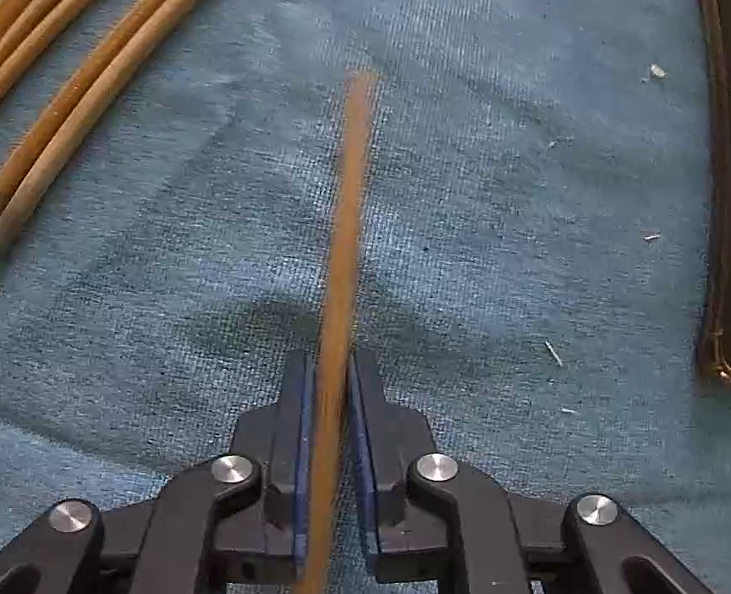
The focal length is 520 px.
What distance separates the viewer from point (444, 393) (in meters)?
0.13

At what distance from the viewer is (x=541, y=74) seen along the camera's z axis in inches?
5.49

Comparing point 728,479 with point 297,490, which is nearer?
point 297,490

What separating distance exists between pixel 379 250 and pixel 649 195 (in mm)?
85

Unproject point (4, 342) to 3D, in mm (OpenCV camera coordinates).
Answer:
(-104, 16, 125)

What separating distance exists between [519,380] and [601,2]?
4.98 inches

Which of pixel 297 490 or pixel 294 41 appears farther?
pixel 294 41

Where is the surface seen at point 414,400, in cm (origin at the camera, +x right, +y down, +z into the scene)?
(1.3, 2.7, 13.1)

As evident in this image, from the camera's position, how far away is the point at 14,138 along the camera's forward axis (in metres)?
0.13

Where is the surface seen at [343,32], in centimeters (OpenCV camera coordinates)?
(-0.5, -7.6, 13.7)

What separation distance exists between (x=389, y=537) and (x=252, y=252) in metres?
0.08

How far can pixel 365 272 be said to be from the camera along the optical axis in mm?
132

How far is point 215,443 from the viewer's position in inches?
5.00

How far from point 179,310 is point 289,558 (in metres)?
0.08

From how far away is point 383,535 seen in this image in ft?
0.24

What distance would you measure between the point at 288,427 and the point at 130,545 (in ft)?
0.12

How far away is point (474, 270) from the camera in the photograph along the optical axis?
0.440 ft

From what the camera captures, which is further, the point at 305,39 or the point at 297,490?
the point at 305,39

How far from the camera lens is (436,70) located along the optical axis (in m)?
0.14

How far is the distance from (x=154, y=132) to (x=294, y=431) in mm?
93

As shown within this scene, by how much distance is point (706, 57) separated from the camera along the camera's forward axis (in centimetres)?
14.4
